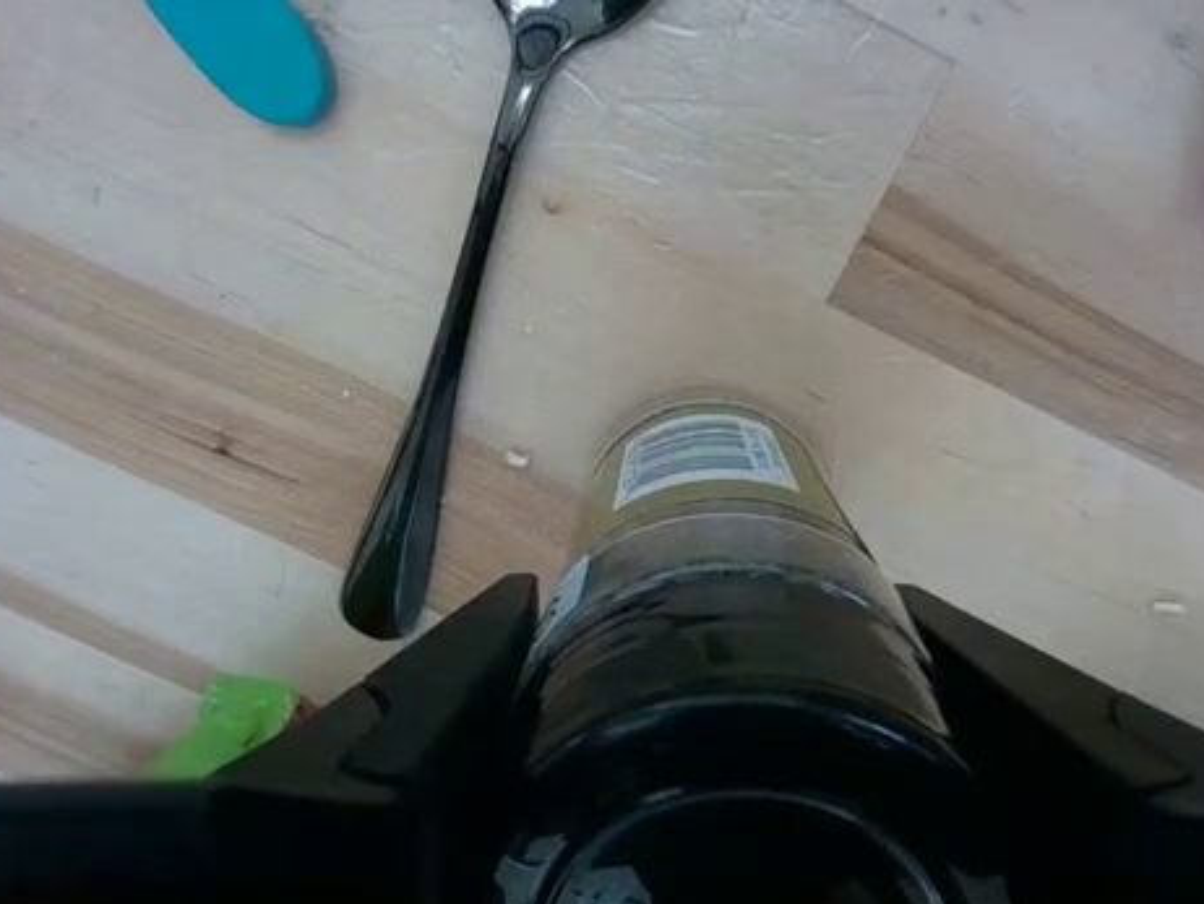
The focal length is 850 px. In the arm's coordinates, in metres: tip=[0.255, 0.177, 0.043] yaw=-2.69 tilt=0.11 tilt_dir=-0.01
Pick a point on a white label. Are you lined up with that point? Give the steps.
White label: at (712, 446)
Going straight down, the gripper lands at: (716, 618)
Error right in the picture ≈ -0.001 m
Error up in the picture ≈ 0.018 m
Picture right, in the arm's axes = (cos(yaw), sin(yaw)) = (cos(-2.69), sin(-2.69)) = (-0.900, -0.436)
Picture up, in the arm's axes = (-sin(yaw), cos(yaw)) = (0.436, -0.900)
Move = error right × picture right + error up × picture up = -0.001 × (-0.900, -0.436) + 0.018 × (0.436, -0.900) = (0.009, -0.016) m
New position = tip + move = (0.255, 0.177) + (0.009, -0.016) = (0.264, 0.161) m
Distance to move = √(0.009² + (-0.016)²) = 0.018 m
Lined up (within 0.02 m)? 0.018 < 0.02, so yes
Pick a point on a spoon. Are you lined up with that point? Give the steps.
Spoon: at (387, 608)
Going straight down, the gripper lands at: (716, 618)
Error right in the picture ≈ -0.067 m
Error up in the picture ≈ -0.029 m
Picture right, in the arm's axes = (cos(yaw), sin(yaw)) = (cos(-2.69), sin(-2.69)) = (-0.900, -0.436)
Picture up, in the arm's axes = (-sin(yaw), cos(yaw)) = (0.436, -0.900)
Move = error right × picture right + error up × picture up = -0.067 × (-0.900, -0.436) + (-0.029) × (0.436, -0.900) = (0.048, 0.055) m
New position = tip + move = (0.255, 0.177) + (0.048, 0.055) = (0.303, 0.232) m
Distance to move = √(0.048² + 0.055²) = 0.073 m
Lined up (within 0.02 m)? 0.073 ≥ 0.02, so no
